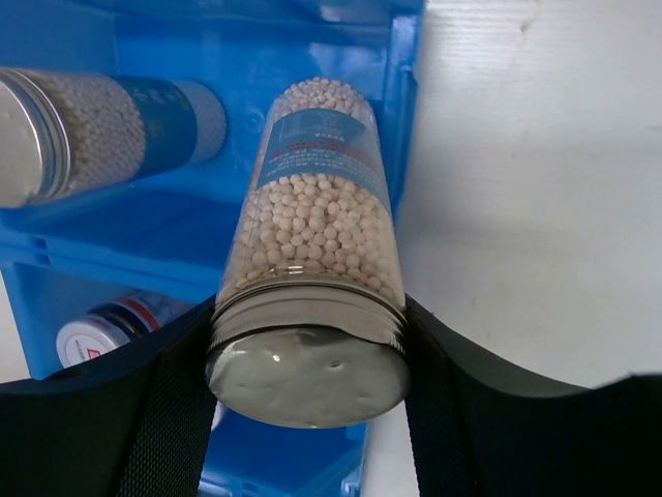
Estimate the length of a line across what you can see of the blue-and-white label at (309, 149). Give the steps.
True span ≈ 4.6 cm
Edge pixels: (268, 144), (380, 160)
Apparent span = √((380 − 268)² + (160 − 144)²) = 113 px
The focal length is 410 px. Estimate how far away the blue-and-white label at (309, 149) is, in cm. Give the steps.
Distance = focal length × true span ÷ apparent span = 410 × 4.6 ÷ 113 = 16.7 cm
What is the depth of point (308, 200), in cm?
13.0
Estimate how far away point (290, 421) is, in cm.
11.3
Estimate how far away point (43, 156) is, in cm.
16.1
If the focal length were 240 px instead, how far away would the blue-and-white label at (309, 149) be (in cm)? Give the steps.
Distance = focal length × true span ÷ apparent span = 240 × 4.6 ÷ 113 = 9.8 cm
